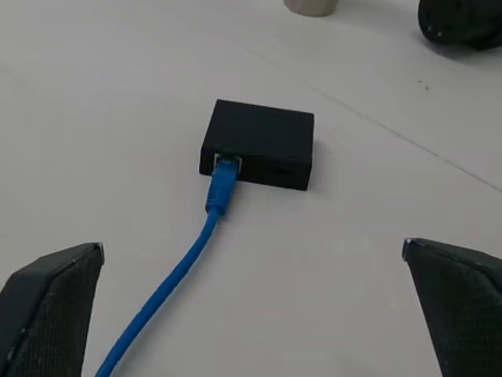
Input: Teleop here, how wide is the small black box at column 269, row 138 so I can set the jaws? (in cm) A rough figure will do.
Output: About 5 cm.
